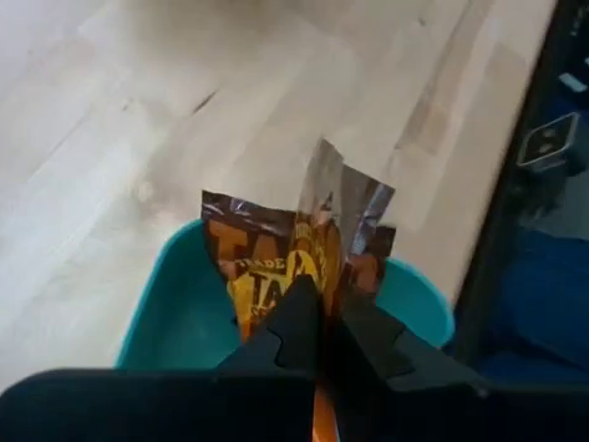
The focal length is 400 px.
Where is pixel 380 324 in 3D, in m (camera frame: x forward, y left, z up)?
(0.076, -0.016, -0.019)

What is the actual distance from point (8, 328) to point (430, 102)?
35.7cm

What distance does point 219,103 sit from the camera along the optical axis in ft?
0.948

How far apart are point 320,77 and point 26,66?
0.686 ft

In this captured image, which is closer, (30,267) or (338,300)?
(338,300)

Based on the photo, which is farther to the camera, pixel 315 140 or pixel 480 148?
pixel 480 148

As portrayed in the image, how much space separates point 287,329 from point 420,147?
306 mm

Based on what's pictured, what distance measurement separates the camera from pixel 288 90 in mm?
313

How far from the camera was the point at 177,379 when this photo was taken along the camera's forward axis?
0.034 m

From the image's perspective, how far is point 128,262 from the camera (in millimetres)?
236

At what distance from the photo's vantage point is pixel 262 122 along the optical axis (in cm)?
29.7

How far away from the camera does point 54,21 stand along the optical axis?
26.1cm

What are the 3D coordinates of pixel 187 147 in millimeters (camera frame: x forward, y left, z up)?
(270, 73, 50)

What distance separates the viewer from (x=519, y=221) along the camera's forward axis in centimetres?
36.0

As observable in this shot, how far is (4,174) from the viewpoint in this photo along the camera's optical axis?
22.4cm

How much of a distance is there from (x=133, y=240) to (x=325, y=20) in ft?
0.812

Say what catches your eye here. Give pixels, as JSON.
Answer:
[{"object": "brown packet", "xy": [292, 252]}, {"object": "teal bin", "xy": [167, 324]}]

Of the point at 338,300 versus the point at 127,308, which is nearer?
the point at 338,300
